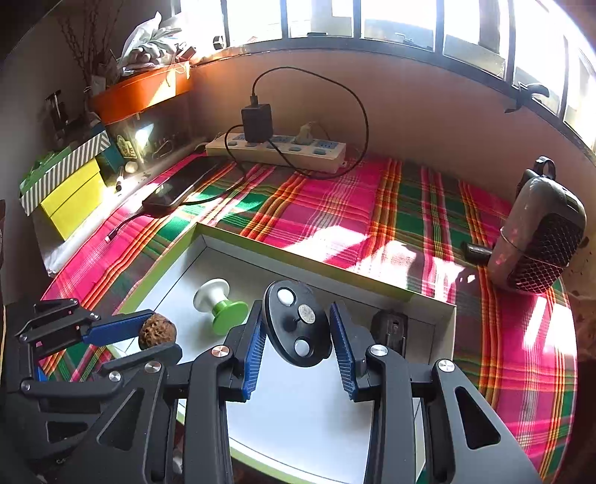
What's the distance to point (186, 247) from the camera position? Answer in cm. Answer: That's 20.5 centimetres.
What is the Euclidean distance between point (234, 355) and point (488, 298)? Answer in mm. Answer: Roughly 248 millimetres.
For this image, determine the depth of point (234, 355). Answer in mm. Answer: The camera is 77 millimetres from point (234, 355).
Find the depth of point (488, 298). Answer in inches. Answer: It's roughly 6.9 inches from the lens.
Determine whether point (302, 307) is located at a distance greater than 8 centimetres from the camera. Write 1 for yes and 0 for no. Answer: 1
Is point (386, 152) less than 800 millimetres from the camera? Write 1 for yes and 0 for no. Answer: 1
